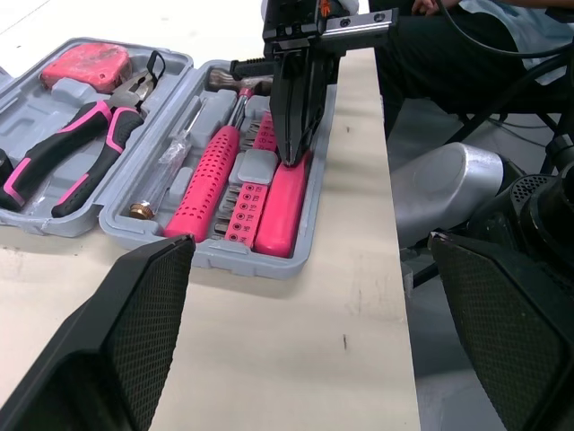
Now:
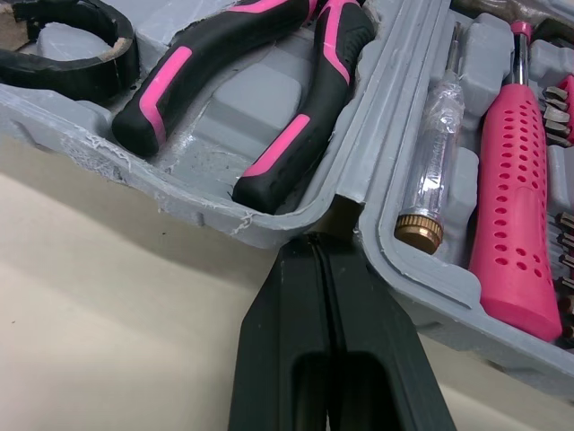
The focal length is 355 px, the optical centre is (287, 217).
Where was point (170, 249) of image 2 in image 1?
[33, 248]
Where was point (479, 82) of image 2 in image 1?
[199, 131]
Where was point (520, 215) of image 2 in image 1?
[193, 192]
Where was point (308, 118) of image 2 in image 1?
[87, 175]
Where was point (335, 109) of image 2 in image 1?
[107, 167]
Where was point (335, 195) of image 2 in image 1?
[92, 204]
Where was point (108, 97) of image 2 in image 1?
out of view
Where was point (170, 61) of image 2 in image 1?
[19, 166]
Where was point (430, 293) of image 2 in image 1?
[129, 232]
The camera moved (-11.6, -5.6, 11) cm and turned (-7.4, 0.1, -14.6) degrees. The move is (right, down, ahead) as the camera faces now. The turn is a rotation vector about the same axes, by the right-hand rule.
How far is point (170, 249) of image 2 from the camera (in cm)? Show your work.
Same point in image 1: (33, 248)
Lens distortion: small
Corrected for the turn = (33, 248) rotated by (7.4, -0.1, 14.6) degrees = (36, 137)
Parallax in x = 36 − 170 = -134 px
Pixels from centre = 36 − 287 = -251 px
Depth = (focal length × move right − pixels from centre × move ahead) / parallax = (355 × (-11.6) − (-251) × 11) / (-134) = (-4118 − (-2761)) / (-134) = -1357 / (-134) = 10.1 cm
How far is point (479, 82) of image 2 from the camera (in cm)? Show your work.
Same point in image 1: (199, 131)
Lens distortion: small
Corrected for the turn = (199, 131) rotated by (7.4, -0.1, 14.6) degrees = (226, 60)
Parallax in x = 226 − 479 = -253 px
Pixels from centre = 226 − 287 = -61 px
Depth = (focal length × move right − pixels from centre × move ahead) / parallax = (355 × (-11.6) − (-61) × 11) / (-253) = (-4118 − (-671)) / (-253) = -3447 / (-253) = 13.6 cm
